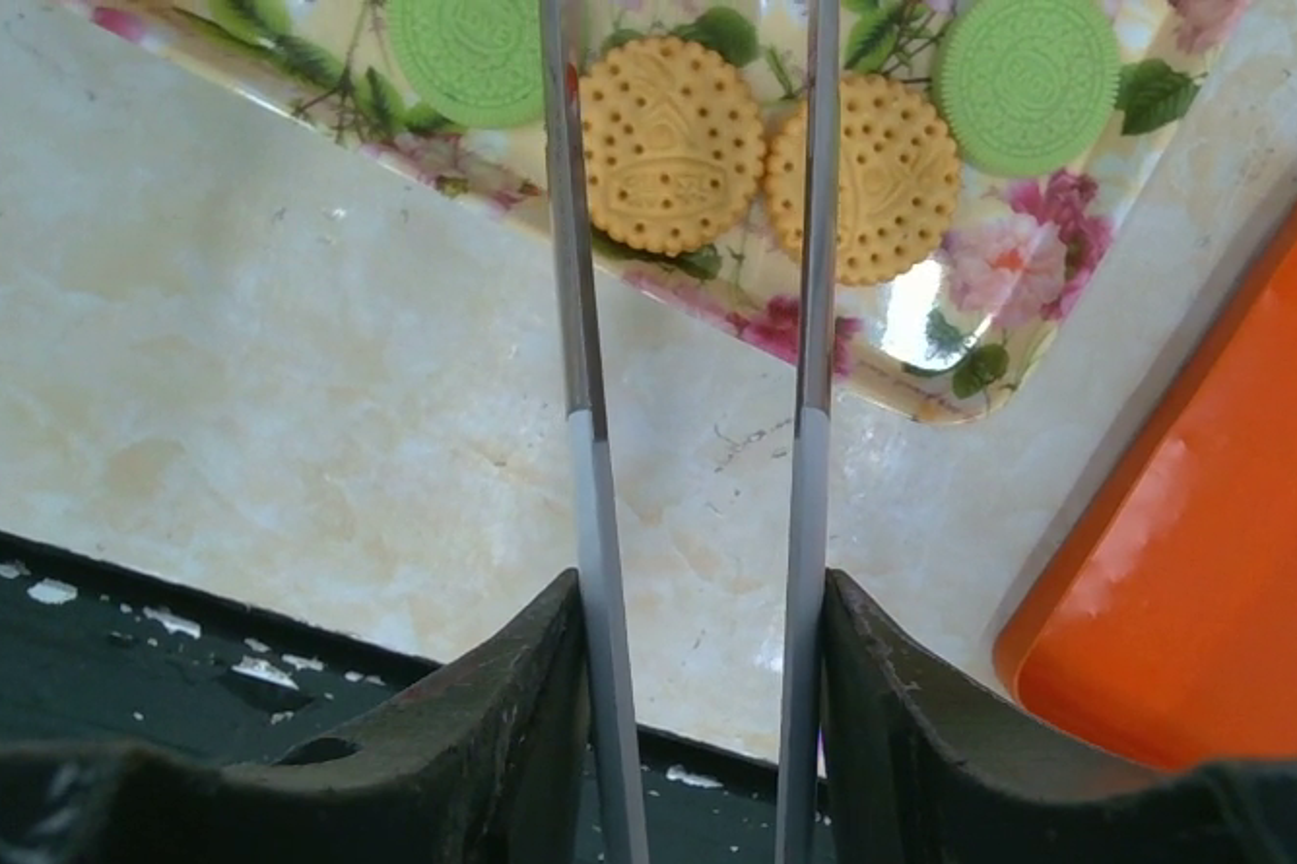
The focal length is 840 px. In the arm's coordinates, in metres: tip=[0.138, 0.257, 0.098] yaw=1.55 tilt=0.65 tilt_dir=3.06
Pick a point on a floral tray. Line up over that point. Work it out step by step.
Floral tray: at (946, 331)
Where the gripper would land: (701, 475)
Error right in the image ≈ 0.066 m
Error up in the image ≈ 0.039 m
Image right, in the arm's axes = (cos(yaw), sin(yaw)) = (cos(1.55), sin(1.55)) = (0.021, 1.000)
Image up, in the arm's axes = (-sin(yaw), cos(yaw)) = (-1.000, 0.021)
Move = error right * image right + error up * image up = 0.066 * (0.021, 1.000) + 0.039 * (-1.000, 0.021) = (-0.038, 0.067) m
New position = tip + move = (0.138, 0.257) + (-0.038, 0.067) = (0.100, 0.324) m
Length of the move = sqrt((-0.038)^2 + 0.067^2) = 0.077 m
Lined up before the move (within 0.02 m)? 0.077 >= 0.02, so no
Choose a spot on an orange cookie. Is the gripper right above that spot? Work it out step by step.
Orange cookie: at (672, 115)
Where the gripper would land: (701, 475)
Error right in the image ≈ -0.006 m
Error up in the image ≈ 0.090 m
Image right, in the arm's axes = (cos(yaw), sin(yaw)) = (cos(1.55), sin(1.55)) = (0.021, 1.000)
Image up, in the arm's axes = (-sin(yaw), cos(yaw)) = (-1.000, 0.021)
Move = error right * image right + error up * image up = -0.006 * (0.021, 1.000) + 0.090 * (-1.000, 0.021) = (-0.090, -0.004) m
New position = tip + move = (0.138, 0.257) + (-0.090, -0.004) = (0.048, 0.253) m
Length of the move = sqrt((-0.090)^2 + (-0.004)^2) = 0.090 m
Lined up (within 0.02 m)? 0.090 >= 0.02, so no
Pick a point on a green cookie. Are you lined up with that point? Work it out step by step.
Green cookie: at (1026, 72)
Where the gripper would land: (701, 475)
Error right in the image ≈ 0.078 m
Error up in the image ≈ 0.102 m
Image right, in the arm's axes = (cos(yaw), sin(yaw)) = (cos(1.55), sin(1.55)) = (0.021, 1.000)
Image up, in the arm's axes = (-sin(yaw), cos(yaw)) = (-1.000, 0.021)
Move = error right * image right + error up * image up = 0.078 * (0.021, 1.000) + 0.102 * (-1.000, 0.021) = (-0.100, 0.080) m
New position = tip + move = (0.138, 0.257) + (-0.100, 0.080) = (0.038, 0.337) m
Length of the move = sqrt((-0.100)^2 + 0.080^2) = 0.128 m
Lined up (within 0.02 m)? 0.128 >= 0.02, so no
